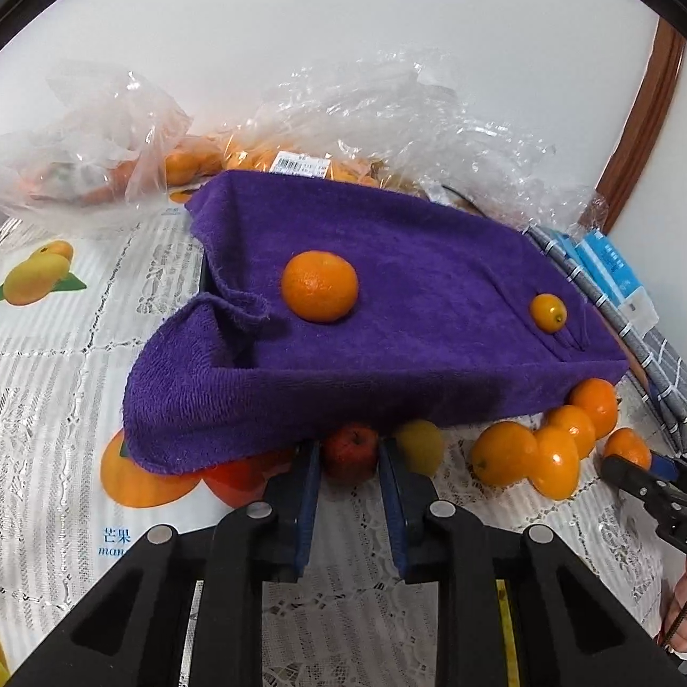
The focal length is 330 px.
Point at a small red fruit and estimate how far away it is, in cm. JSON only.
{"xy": [350, 453], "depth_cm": 11.2}
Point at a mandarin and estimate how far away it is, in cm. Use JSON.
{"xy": [318, 285], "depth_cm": 15.7}
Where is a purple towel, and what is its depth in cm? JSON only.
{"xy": [407, 292], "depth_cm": 21.9}
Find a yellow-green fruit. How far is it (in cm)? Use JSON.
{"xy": [420, 446], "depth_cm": 12.4}
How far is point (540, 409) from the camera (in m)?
0.177
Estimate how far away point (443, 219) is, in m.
0.295
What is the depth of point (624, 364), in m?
0.206
